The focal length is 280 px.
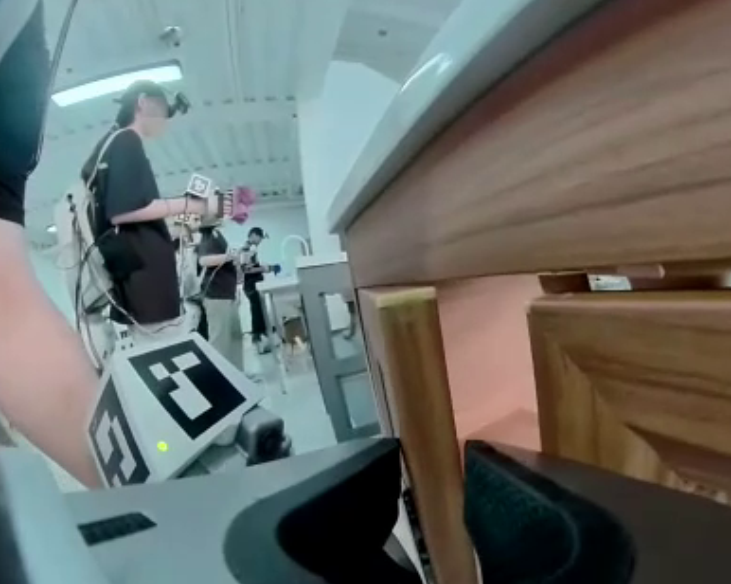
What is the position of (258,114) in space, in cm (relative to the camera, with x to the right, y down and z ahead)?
(-130.8, -202.8, 306.0)

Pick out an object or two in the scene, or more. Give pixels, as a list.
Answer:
- cabinet door (421, 397)

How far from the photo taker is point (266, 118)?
309.9 centimetres

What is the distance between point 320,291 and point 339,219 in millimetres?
635

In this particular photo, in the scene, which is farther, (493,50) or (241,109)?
(241,109)

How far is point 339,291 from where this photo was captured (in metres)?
0.928

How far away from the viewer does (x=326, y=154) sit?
10.093 feet

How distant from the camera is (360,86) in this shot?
11.978 feet

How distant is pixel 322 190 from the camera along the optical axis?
296.1 centimetres

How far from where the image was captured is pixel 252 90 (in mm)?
2790

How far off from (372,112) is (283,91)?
129.3cm

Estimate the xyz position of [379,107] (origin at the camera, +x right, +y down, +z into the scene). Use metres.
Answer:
(0.110, -2.644, 3.744)

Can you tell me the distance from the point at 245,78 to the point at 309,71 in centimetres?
74.6

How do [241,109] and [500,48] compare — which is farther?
[241,109]

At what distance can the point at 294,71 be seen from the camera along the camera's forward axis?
2.594m

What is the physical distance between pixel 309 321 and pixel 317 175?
240.0cm

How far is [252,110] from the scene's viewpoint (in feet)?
9.953
